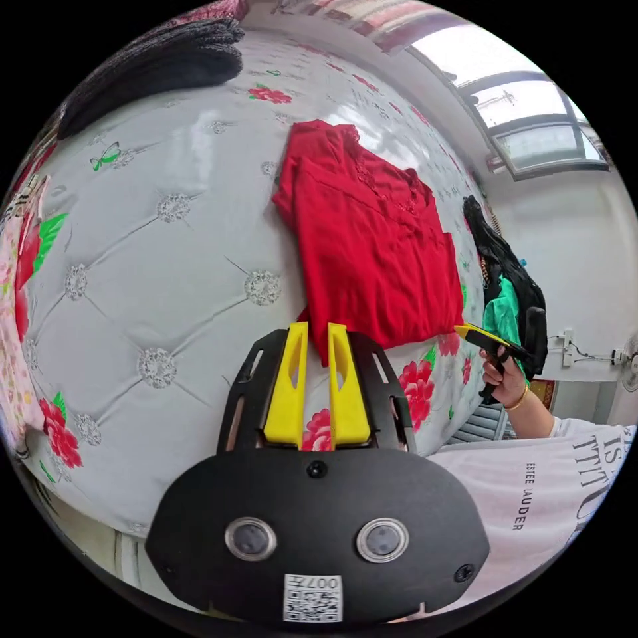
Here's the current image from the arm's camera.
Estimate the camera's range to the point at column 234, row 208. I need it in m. 0.185 m
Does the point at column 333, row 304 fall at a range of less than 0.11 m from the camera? No
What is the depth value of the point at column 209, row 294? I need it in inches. 7.0 in
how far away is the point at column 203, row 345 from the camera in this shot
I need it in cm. 17.5 cm
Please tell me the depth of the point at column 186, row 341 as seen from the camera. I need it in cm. 16.6 cm
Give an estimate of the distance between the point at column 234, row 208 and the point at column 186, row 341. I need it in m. 0.164 m
